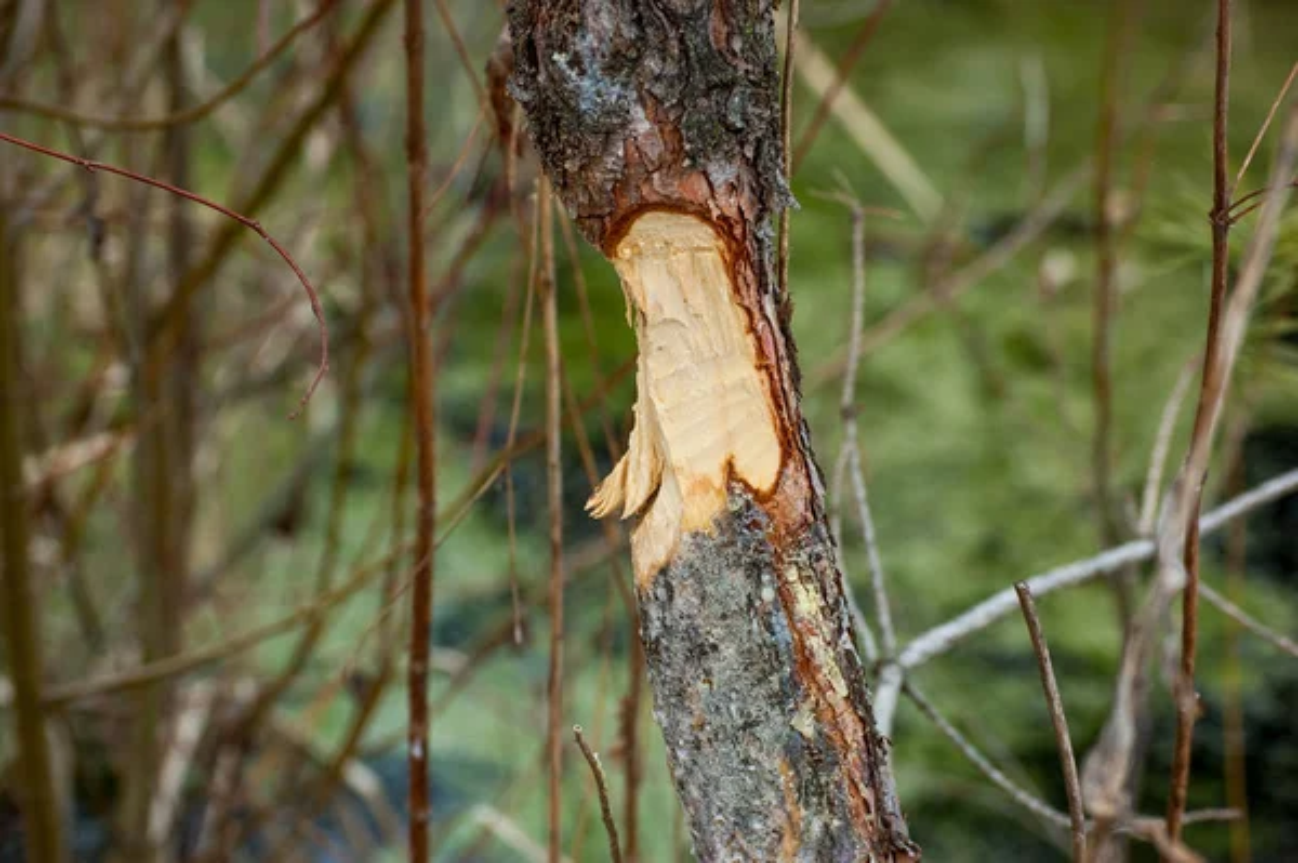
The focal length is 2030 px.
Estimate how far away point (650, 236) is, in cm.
68.6
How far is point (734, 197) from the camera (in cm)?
67.8
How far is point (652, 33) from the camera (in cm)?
65.3
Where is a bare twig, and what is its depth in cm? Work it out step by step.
Position in the image: (855, 448)
Endpoints: (851, 197), (872, 660)
Span in pixels = sqrt((872 - 851)^2 + (660 - 197)^2) = 463 px
Actual span: about 20.2 cm
Depth = focal length * actual span / span in pixels = 2030 * 20.2 / 463 = 88.6 cm
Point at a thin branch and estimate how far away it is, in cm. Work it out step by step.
Position in the image: (1162, 448)
Endpoints: (1138, 535), (1190, 357)
Span in pixels = sqrt((1190 - 1138)^2 + (535 - 357)^2) = 185 px
Actual span: about 8.4 cm
Depth = focal length * actual span / span in pixels = 2030 * 8.4 / 185 = 92.2 cm
